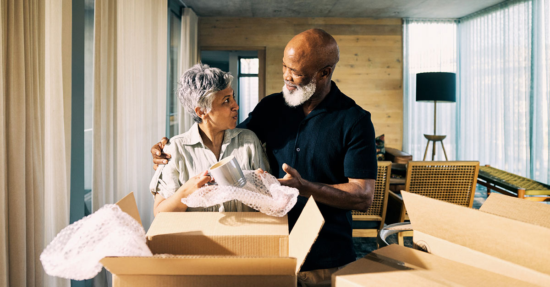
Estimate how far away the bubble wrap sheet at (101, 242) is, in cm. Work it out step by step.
Edge pixels: (41, 264), (142, 226)
Physical size ≈ 16.9 cm
Size in the image = √((142 − 41)² + (264 − 226)²) = 108 px
Focal length ≈ 380 px
Distance = focal length × physical size / size in the image = 380 × 16.9 / 108 = 59.5 cm
